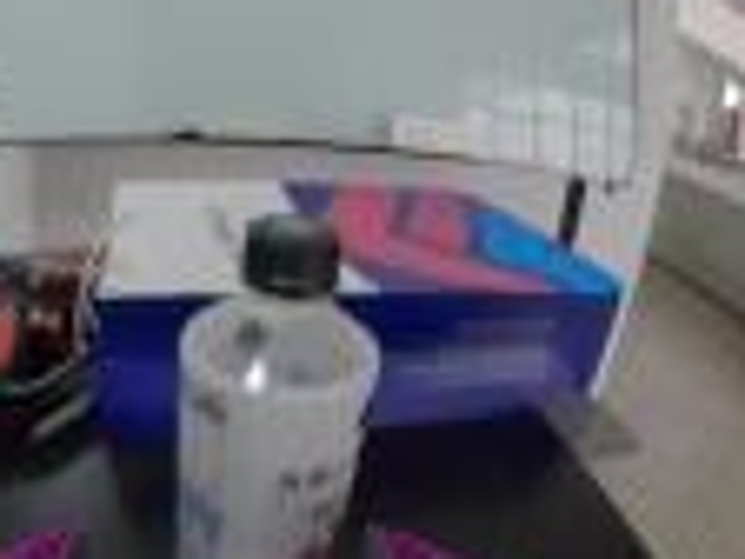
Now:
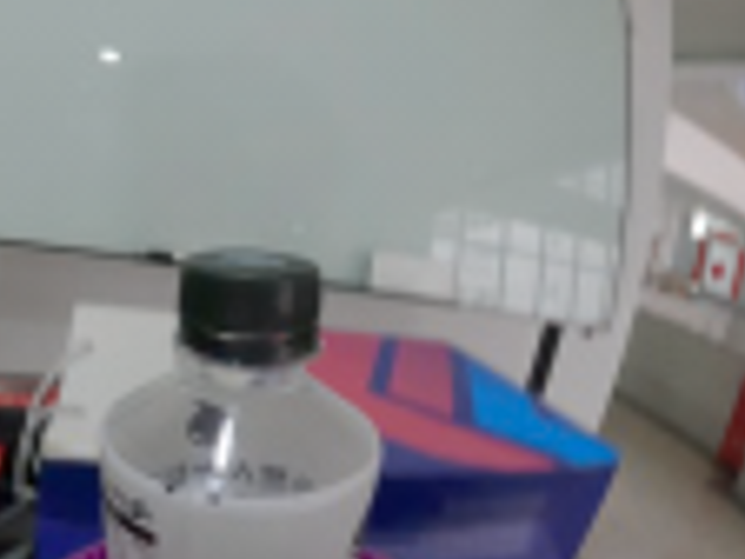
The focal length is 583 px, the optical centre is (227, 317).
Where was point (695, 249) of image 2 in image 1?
[728, 120]
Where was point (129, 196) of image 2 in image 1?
[154, 84]
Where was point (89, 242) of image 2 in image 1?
[121, 131]
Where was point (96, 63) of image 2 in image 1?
out of view
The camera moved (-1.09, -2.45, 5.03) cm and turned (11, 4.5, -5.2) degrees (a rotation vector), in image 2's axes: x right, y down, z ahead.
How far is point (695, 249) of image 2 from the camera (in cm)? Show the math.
Match in image 1: (728, 120)
Lens distortion: too large to triangulate
Estimated depth ≈ 358.6 cm
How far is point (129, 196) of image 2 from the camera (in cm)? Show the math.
Match in image 1: (154, 84)
Lens distortion: too large to triangulate
Estimated depth ≈ 75.2 cm
